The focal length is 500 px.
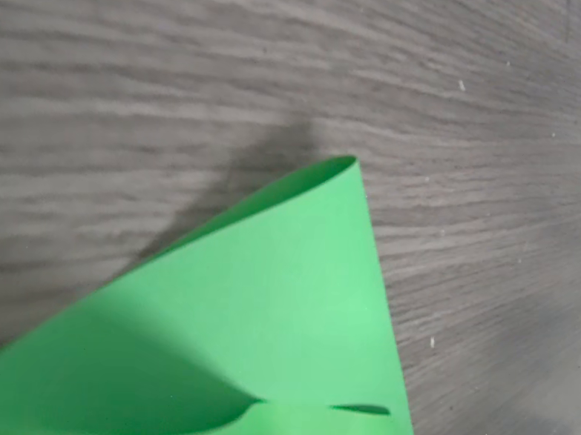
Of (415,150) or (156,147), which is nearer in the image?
(156,147)

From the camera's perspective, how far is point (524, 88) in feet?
0.528

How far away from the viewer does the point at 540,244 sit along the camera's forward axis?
176 millimetres

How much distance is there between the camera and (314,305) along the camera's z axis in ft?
0.301

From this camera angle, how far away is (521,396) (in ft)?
0.563

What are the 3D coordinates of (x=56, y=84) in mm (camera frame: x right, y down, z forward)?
(-29, -15, 65)

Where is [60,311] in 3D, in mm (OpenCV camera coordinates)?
(-30, 12, 65)

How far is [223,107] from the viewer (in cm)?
8.2

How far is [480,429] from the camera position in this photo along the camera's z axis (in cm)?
15.1

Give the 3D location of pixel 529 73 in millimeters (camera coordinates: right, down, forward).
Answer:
(75, -41, 163)

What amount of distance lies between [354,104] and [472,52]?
51 mm

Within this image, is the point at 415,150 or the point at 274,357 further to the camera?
the point at 415,150

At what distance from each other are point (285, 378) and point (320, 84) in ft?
0.170

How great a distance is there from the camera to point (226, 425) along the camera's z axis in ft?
0.263

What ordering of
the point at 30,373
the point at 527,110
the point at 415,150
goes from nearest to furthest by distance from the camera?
the point at 30,373 < the point at 415,150 < the point at 527,110

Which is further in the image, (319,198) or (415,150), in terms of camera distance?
(415,150)

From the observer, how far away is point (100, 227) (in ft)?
0.226

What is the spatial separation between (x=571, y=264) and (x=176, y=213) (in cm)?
18.1

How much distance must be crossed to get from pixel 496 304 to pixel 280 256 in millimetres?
97

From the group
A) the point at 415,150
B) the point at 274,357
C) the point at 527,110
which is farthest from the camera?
the point at 527,110

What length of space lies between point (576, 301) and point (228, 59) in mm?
188

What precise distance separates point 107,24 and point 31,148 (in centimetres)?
1.9

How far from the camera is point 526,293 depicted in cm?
16.9
